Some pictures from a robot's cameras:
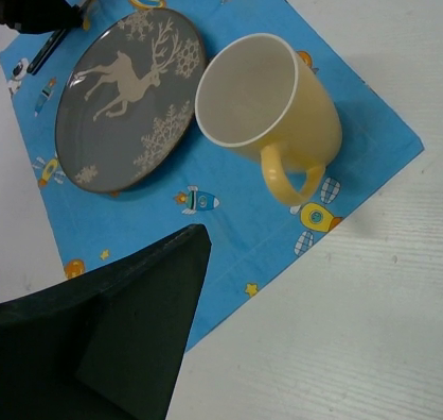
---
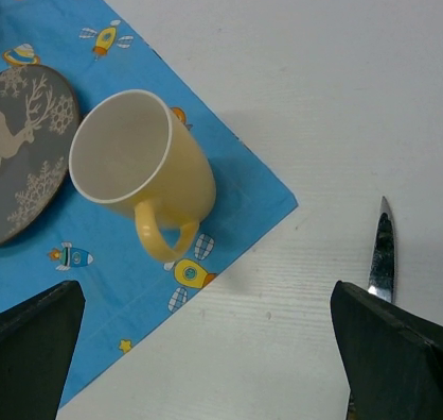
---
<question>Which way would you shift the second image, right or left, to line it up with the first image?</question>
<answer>Right.</answer>
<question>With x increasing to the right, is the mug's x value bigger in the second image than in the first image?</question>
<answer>No.</answer>
